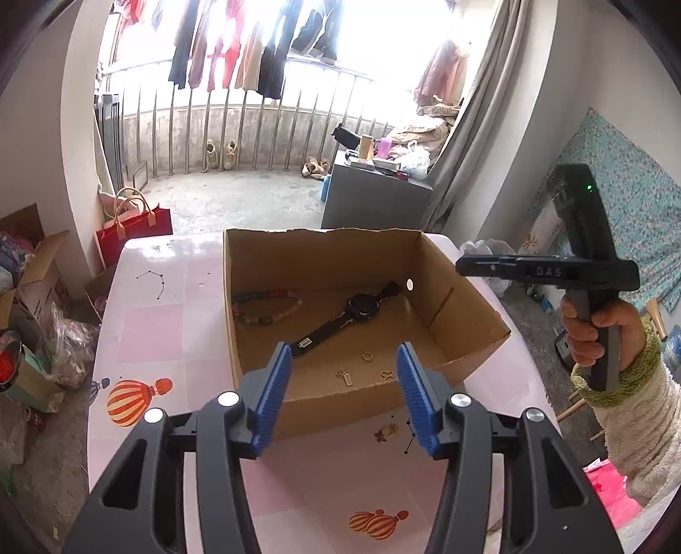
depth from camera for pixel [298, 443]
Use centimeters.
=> 24.0 centimeters
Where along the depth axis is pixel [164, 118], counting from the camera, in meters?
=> 1.367 meters
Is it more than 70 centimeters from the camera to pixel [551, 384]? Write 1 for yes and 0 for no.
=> 1
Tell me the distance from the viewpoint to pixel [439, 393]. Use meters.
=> 0.083 meters
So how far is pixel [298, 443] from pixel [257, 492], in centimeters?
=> 7.2 centimeters
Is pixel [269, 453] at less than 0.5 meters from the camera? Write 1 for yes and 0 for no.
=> 1
